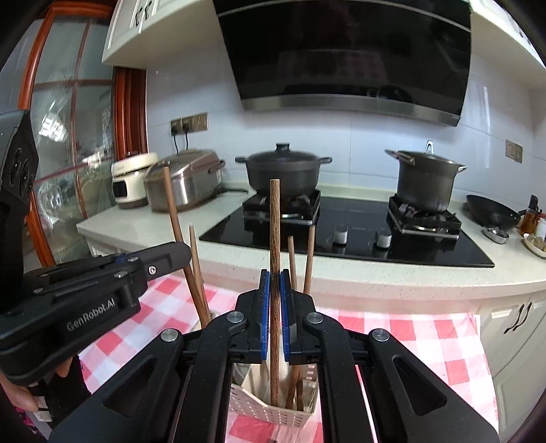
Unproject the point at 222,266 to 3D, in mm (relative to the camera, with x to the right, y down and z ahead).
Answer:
(-109, 86, 429)

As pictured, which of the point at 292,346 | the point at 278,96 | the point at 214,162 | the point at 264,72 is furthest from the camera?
the point at 214,162

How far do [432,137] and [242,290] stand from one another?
37.24 inches

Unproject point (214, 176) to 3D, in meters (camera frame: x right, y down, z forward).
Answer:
(-0.246, -0.201, 0.822)

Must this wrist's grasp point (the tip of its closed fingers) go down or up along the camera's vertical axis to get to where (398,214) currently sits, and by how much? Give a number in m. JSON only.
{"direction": "up", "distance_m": 0.068}

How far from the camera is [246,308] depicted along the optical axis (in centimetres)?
8.9

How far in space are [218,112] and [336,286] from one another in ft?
3.062

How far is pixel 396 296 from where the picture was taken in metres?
0.338

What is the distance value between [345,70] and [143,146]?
117.7 centimetres

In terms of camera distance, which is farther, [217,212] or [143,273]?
[217,212]

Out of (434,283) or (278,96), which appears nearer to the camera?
(434,283)

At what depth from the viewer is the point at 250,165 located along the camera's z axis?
596 millimetres

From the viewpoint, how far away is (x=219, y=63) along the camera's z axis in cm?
78.5

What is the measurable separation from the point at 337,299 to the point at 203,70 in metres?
1.141

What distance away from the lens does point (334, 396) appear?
0.137 ft

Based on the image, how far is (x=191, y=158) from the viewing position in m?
0.712

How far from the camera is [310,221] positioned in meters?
0.577

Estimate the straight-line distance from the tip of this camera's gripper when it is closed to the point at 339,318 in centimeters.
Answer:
32.6

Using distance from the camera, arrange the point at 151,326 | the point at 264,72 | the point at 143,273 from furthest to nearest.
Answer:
the point at 264,72, the point at 151,326, the point at 143,273

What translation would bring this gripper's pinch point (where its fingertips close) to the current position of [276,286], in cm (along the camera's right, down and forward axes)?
(0.0, 0.0, -0.6)

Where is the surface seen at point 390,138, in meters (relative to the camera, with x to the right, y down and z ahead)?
(0.489, -0.366, 0.731)

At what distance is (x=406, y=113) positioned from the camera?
23.61 inches

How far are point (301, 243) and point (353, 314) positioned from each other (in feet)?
0.656

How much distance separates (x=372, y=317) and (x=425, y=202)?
0.345 m

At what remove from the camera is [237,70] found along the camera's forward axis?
0.627m

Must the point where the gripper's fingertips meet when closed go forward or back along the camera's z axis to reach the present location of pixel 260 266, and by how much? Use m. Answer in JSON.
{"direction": "forward", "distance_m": 0.282}

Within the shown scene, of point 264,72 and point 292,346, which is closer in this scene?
point 292,346
